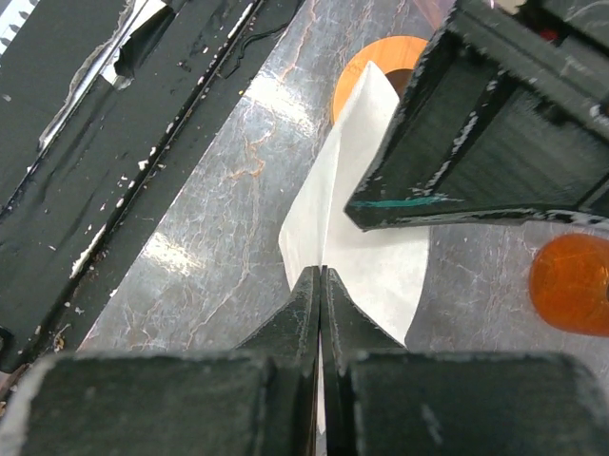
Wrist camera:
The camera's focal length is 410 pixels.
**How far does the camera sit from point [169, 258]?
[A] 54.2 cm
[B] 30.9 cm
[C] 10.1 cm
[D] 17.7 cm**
[B] 30.9 cm

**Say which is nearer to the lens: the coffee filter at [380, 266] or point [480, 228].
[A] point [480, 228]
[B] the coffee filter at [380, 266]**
[B] the coffee filter at [380, 266]

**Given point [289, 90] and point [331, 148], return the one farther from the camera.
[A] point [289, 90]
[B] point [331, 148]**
[A] point [289, 90]

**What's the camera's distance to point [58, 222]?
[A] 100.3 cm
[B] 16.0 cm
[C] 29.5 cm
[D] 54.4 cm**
[C] 29.5 cm

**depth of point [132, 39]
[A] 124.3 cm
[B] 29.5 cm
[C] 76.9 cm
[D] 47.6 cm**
[B] 29.5 cm

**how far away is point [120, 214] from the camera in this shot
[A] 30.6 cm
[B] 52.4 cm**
[A] 30.6 cm

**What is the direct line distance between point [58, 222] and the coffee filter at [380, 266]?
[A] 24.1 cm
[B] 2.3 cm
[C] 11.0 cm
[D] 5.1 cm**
[A] 24.1 cm

